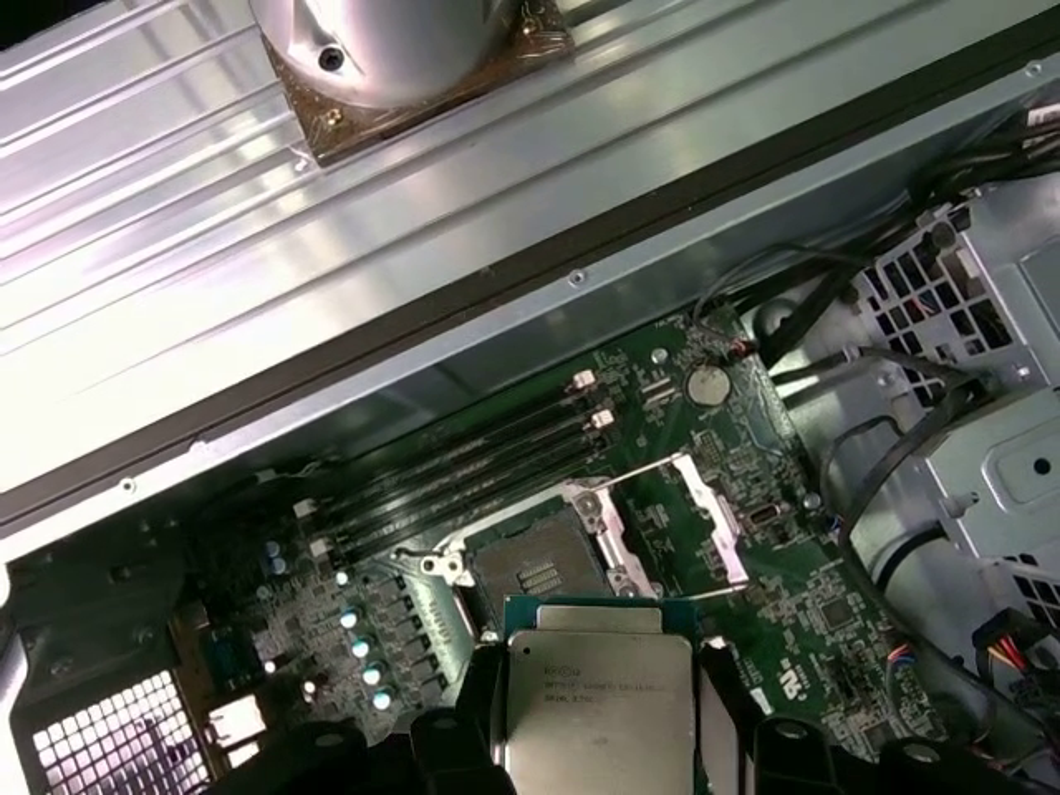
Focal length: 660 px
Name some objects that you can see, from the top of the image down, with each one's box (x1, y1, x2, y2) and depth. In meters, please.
silver metal cylinder: [252, 0, 520, 108], 0.329 m
green computer motherboard: [199, 313, 901, 759], 0.320 m

